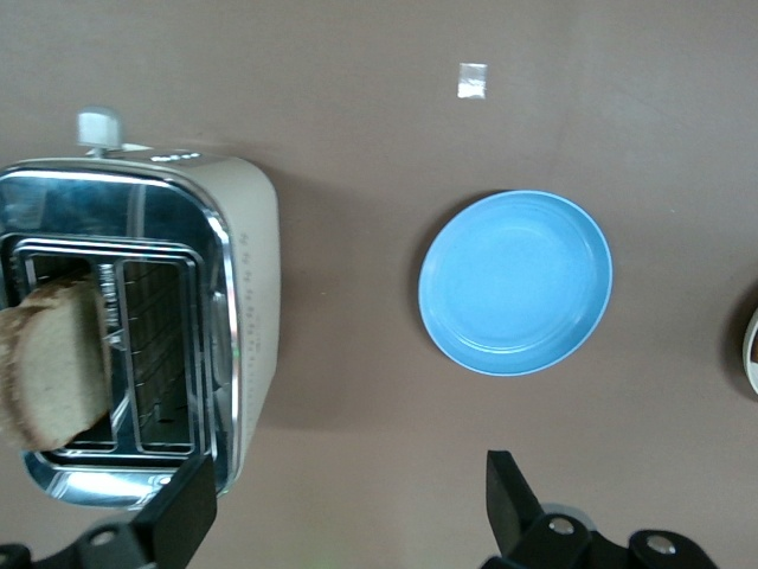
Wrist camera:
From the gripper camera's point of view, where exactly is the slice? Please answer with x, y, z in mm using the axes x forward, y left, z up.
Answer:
(272, 197, -41)
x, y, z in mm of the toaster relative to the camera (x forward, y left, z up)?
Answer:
(268, 124, 35)
